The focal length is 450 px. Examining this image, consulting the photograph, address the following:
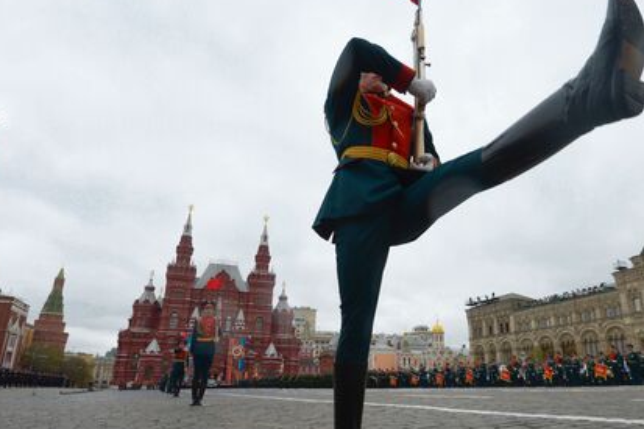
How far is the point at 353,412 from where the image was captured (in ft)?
7.58

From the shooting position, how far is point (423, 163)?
269cm

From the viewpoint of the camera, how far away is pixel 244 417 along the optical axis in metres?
6.54

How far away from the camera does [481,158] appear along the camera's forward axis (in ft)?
6.55

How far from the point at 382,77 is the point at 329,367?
246 ft

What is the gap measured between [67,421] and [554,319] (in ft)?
236

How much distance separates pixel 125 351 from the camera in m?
70.5

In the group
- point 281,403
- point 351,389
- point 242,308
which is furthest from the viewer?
point 242,308

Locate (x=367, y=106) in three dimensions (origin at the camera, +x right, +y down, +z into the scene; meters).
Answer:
(0.28, -0.63, 2.72)

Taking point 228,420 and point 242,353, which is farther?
point 242,353

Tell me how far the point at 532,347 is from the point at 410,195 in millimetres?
75851

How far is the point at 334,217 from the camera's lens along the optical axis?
8.16ft

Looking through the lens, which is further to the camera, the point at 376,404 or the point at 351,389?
the point at 376,404

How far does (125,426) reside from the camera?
18.2 feet

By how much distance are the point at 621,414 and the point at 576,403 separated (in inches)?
85.4

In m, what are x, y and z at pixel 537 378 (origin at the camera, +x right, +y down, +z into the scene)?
(12.57, 9.55, 24.73)

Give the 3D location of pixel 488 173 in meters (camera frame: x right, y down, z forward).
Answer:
(0.76, -0.18, 1.99)

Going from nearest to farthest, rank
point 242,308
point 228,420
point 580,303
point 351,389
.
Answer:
1. point 351,389
2. point 228,420
3. point 580,303
4. point 242,308

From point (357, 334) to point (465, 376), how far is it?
28.0 m

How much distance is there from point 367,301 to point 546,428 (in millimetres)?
2496

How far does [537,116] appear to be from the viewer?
1.80 meters

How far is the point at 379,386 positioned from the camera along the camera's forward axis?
109ft

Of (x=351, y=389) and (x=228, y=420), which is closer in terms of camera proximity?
(x=351, y=389)
